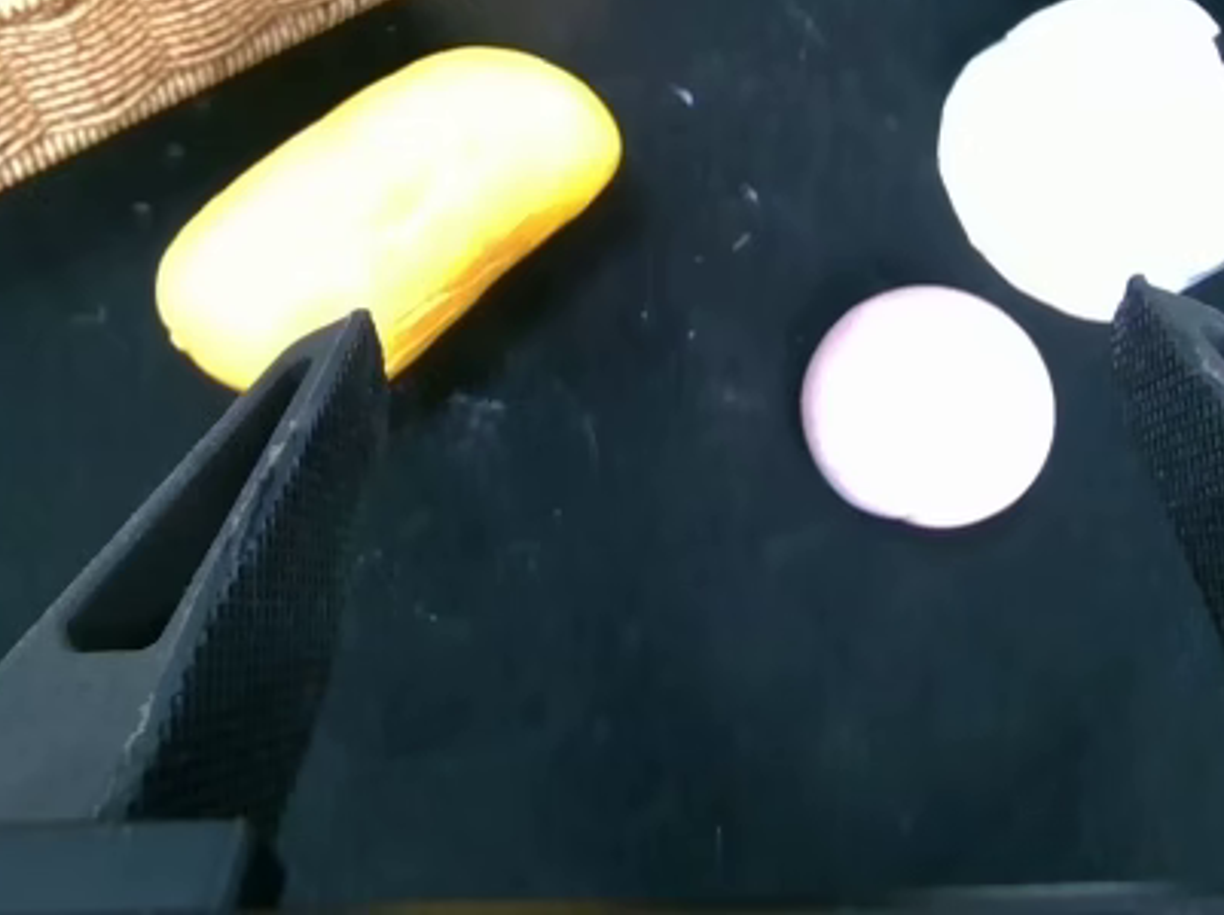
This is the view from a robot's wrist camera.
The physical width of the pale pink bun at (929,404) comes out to 7.0 cm.
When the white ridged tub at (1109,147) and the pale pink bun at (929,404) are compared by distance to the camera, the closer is the pale pink bun.
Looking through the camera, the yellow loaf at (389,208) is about 22.5 cm away.
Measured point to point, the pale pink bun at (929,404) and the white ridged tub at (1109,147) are 11.0 cm apart.
